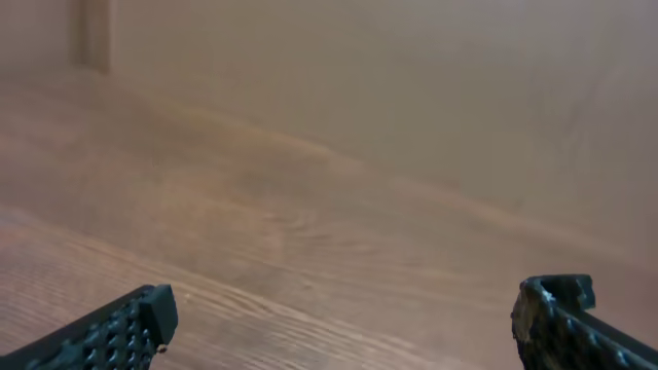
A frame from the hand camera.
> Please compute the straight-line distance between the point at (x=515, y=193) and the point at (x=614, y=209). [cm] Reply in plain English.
Straight-line distance, the point at (x=515, y=193) to the point at (x=614, y=209): 17.3 cm.
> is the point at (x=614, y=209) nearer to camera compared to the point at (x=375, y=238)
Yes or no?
no
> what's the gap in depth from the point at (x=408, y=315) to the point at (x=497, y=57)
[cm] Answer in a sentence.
The difference in camera distance, the point at (x=497, y=57) minus the point at (x=408, y=315), is 19.2 cm.
